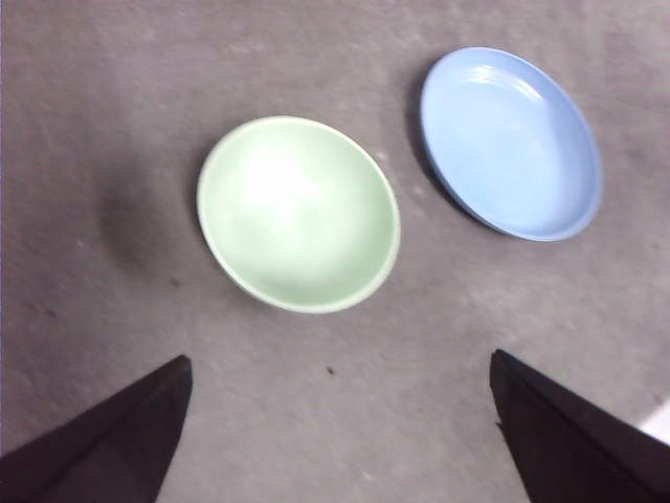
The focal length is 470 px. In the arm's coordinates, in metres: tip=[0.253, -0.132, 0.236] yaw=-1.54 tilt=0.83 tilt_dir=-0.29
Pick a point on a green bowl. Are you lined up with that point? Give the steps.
Green bowl: pixel (298, 215)
Spot straight below the gripper: (240, 425)
Offset right in the image ~ 0.030 m
Offset up in the image ~ 0.150 m
Image right, in the arm's axes = (cos(yaw), sin(yaw)) = (cos(-1.54), sin(-1.54)) = (0.031, -1.000)
Image up, in the arm's axes = (-sin(yaw), cos(yaw)) = (1.000, 0.031)
Move = offset right * image right + offset up * image up = 0.030 * (0.031, -1.000) + 0.150 * (1.000, 0.031) = (0.151, -0.025) m
New position = tip + move = (0.253, -0.132) + (0.151, -0.025) = (0.404, -0.157) m
Distance to move = sqrt(0.151**2 + (-0.025)**2) = 0.153 m
Lined up (within 0.02 m)? 0.153 >= 0.02, so no
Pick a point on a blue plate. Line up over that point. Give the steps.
Blue plate: pixel (512, 143)
Spot straight below the gripper: (240, 425)
Offset right in the image ~ 0.245 m
Offset up in the image ~ 0.269 m
Image right, in the arm's axes = (cos(yaw), sin(yaw)) = (cos(-1.54), sin(-1.54)) = (0.031, -1.000)
Image up, in the arm's axes = (-sin(yaw), cos(yaw)) = (1.000, 0.031)
Move = offset right * image right + offset up * image up = 0.245 * (0.031, -1.000) + 0.269 * (1.000, 0.031) = (0.277, -0.237) m
New position = tip + move = (0.253, -0.132) + (0.277, -0.237) = (0.530, -0.369) m
Distance to move = sqrt(0.277**2 + (-0.237)**2) = 0.365 m
Lined up before the move (within 0.02 m)? 0.365 >= 0.02, so no
